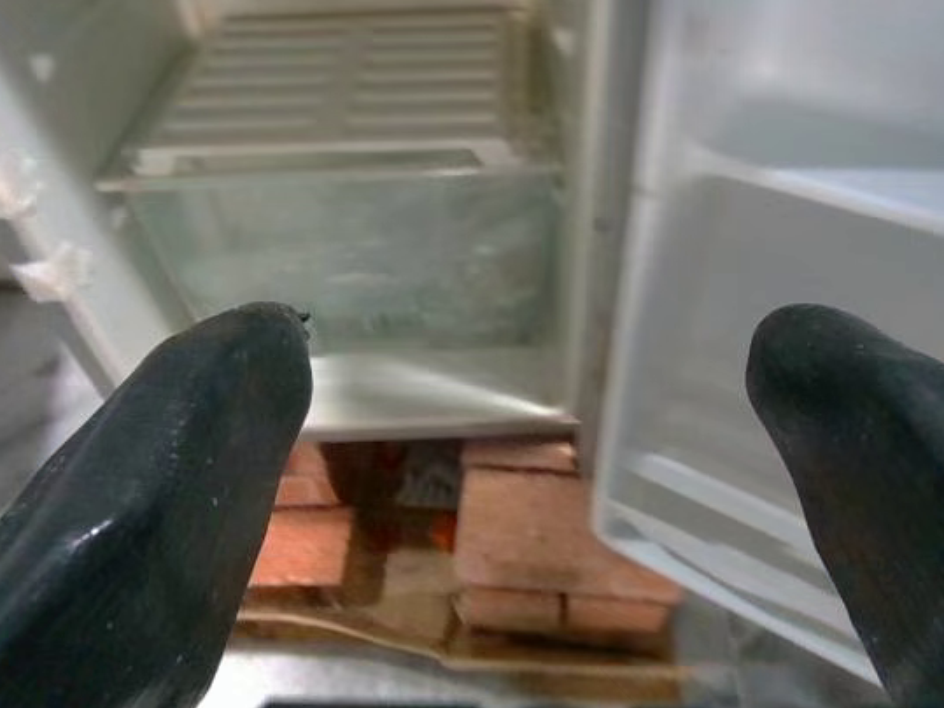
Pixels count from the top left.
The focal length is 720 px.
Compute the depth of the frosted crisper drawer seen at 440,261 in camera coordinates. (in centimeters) 63.7 centimeters
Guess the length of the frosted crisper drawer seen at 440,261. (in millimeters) 346 millimeters
